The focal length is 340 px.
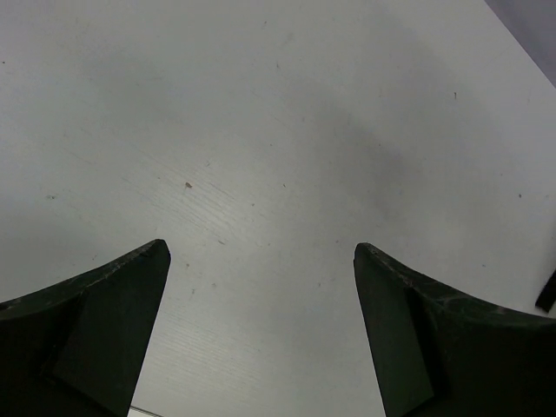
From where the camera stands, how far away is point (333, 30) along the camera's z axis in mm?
411

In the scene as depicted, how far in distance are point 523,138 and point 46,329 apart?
2.241 feet

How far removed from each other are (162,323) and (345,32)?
39.5 cm

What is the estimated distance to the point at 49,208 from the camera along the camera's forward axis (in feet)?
0.968

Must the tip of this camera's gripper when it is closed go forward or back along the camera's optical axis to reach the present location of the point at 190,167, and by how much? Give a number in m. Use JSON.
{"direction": "forward", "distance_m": 0.193}

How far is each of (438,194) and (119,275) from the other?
466 millimetres

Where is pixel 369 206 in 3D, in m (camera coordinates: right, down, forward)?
(0.123, -0.007, 0.428)

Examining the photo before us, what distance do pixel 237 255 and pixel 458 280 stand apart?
33.6 cm

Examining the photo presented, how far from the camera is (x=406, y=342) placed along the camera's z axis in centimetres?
9.1

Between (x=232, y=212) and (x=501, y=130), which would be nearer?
(x=232, y=212)

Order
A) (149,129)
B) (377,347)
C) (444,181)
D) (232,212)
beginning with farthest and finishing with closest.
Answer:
(444,181) > (232,212) > (149,129) > (377,347)

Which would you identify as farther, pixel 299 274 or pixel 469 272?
pixel 469 272

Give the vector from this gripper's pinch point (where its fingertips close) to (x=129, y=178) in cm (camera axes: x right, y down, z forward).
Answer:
(-12.9, -4.8, 17.1)

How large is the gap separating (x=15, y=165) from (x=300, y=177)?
271 millimetres

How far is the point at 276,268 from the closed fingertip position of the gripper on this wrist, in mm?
233

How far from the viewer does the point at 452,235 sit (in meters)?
0.485

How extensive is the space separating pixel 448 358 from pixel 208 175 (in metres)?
0.305

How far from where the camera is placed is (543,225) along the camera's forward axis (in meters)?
0.571

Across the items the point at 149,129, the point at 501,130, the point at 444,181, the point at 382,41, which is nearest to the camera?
the point at 149,129

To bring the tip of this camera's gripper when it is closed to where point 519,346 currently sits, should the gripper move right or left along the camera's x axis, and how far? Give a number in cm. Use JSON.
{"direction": "right", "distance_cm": 4.2}

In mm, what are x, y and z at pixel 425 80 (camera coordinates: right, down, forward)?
(214, -183, 470)

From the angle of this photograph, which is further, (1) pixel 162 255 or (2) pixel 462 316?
(1) pixel 162 255

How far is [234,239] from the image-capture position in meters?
0.359

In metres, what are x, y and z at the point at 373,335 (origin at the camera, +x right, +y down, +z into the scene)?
(0.036, 0.044, 0.121)

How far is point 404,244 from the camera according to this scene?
0.449 meters

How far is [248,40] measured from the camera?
369mm

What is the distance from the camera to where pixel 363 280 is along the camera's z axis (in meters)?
0.135
